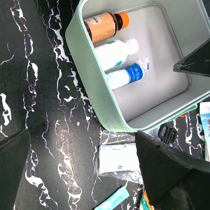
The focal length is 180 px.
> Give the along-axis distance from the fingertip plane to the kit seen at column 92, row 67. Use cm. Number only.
15
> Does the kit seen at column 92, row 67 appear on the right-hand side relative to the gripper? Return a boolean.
true
